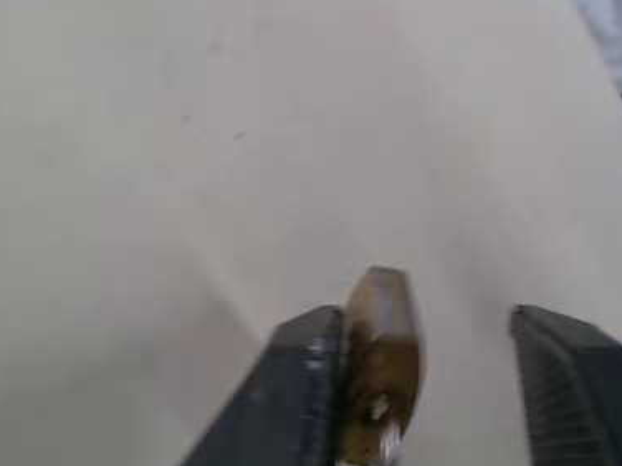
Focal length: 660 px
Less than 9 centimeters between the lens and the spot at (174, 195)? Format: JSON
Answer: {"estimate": false}
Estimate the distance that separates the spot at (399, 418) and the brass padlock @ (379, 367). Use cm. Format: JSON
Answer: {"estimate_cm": 0.8}
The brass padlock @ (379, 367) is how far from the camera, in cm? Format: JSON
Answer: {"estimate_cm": 9.4}
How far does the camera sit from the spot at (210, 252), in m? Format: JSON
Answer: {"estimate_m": 0.117}
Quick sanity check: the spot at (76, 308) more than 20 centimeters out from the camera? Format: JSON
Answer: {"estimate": false}
